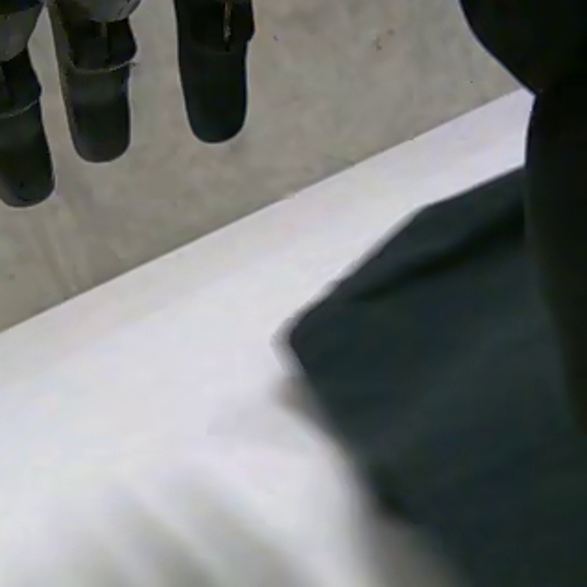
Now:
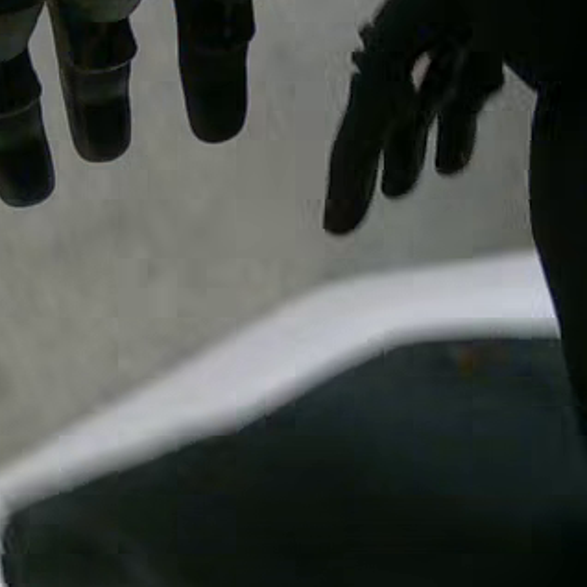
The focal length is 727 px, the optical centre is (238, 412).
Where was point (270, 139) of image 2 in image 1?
out of view
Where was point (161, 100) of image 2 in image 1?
out of view
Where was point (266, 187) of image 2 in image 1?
out of view
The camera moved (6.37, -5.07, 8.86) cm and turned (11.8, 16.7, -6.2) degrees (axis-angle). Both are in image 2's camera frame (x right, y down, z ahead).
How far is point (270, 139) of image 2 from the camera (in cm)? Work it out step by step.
In image 1: out of view, so can't triangulate
Depth by eye ≈ 84.8 cm
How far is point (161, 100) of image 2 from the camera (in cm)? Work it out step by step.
In image 1: out of view, so can't triangulate
Depth by eye ≈ 75.1 cm
